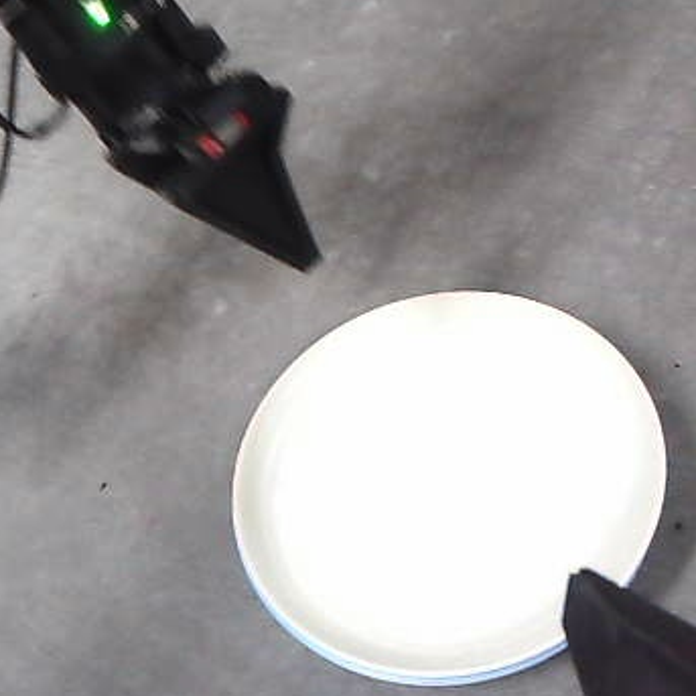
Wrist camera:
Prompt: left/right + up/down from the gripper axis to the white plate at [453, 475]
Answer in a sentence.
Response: The alignment correction needed for the white plate at [453, 475] in the end effector's frame is 0.111 metres right and 0.135 metres down.

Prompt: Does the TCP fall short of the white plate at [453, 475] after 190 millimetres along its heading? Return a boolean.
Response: True

